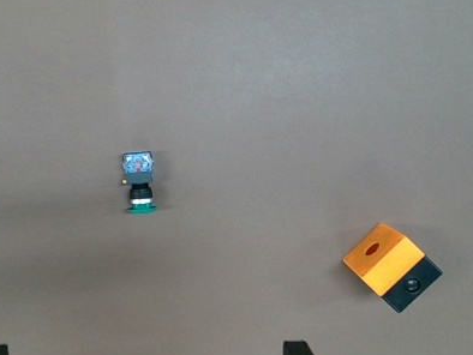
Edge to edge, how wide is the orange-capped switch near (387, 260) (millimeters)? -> Approx. 90 mm
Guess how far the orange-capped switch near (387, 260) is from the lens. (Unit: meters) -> Approx. 0.55 m
